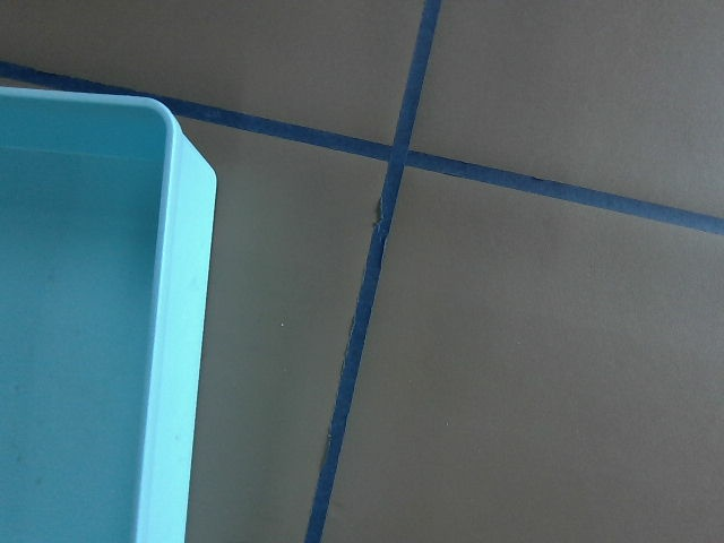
Q: What's the range from the camera to the surface at (416, 298)?
A: 13.2 inches
Q: Report the depth value at the surface at (370, 103).
A: 13.2 inches
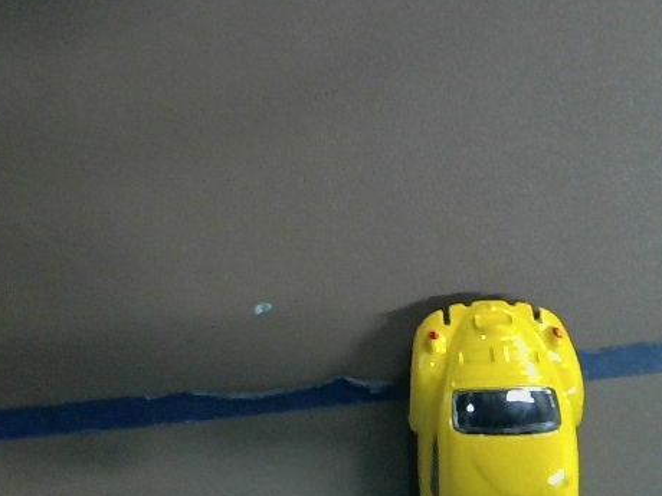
Q: What's the range from the camera to the surface at (131, 117)?
A: 7.3 inches
Q: Report the depth value at the surface at (586, 286).
A: 7.4 inches
